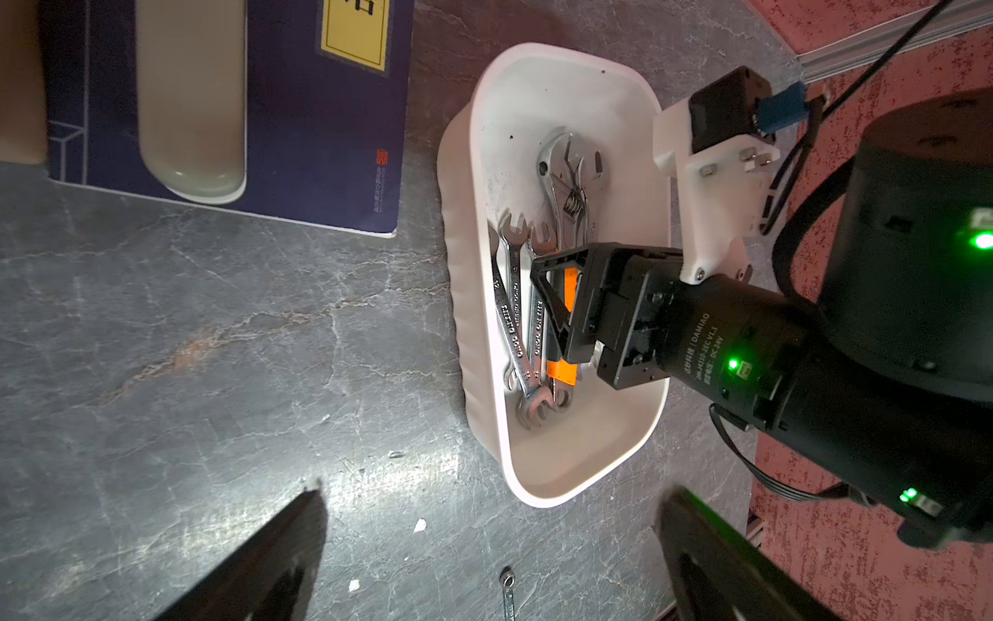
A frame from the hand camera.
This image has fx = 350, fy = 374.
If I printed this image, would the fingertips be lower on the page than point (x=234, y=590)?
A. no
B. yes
A.

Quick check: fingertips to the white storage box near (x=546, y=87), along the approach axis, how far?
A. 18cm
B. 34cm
A.

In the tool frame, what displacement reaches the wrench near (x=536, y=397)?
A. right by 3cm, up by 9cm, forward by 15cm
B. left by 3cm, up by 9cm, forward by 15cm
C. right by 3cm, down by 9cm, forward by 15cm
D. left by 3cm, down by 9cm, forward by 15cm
C.

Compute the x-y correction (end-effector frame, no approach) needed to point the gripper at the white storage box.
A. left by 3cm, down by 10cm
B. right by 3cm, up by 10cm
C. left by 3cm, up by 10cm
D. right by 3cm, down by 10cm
B.

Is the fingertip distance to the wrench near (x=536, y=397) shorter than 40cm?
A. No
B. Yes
B.

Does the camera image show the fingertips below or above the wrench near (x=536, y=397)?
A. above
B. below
B.

